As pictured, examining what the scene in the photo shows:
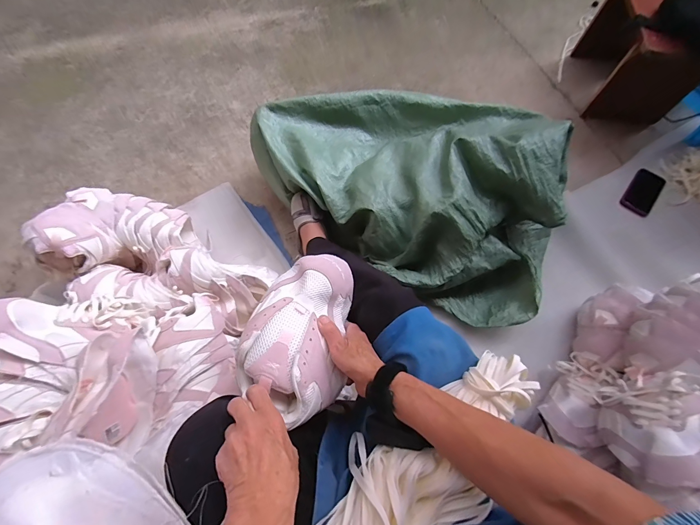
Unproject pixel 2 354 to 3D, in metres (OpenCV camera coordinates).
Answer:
(-0.524, 0.138, 0.468)

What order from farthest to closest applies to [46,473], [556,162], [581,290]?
[581,290]
[556,162]
[46,473]

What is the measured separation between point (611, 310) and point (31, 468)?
3.164 ft

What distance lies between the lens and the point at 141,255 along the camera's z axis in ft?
2.480

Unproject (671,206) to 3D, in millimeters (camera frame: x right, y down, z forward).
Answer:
(1014, -177, 980)

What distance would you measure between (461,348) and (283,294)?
0.259 m

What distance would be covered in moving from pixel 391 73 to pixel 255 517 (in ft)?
4.704

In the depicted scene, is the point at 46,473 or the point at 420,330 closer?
the point at 46,473

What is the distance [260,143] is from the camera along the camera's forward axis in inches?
31.55

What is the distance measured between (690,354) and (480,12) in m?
1.669

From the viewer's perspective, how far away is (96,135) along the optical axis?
109.9cm

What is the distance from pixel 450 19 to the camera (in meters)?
1.476

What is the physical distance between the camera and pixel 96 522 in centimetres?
27.7

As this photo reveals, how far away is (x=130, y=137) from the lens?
1.091 metres

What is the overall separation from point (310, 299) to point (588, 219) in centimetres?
89.5

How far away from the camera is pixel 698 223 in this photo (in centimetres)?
96.0

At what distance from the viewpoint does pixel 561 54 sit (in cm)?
138.6

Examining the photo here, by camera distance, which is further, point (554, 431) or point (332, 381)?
point (554, 431)

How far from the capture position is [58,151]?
1.061m

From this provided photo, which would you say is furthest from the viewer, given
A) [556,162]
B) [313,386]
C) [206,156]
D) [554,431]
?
[206,156]

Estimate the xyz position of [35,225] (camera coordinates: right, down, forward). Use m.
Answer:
(-0.623, -0.073, 0.615)

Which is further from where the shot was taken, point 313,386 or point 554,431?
point 554,431

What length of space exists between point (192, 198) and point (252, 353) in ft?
2.464
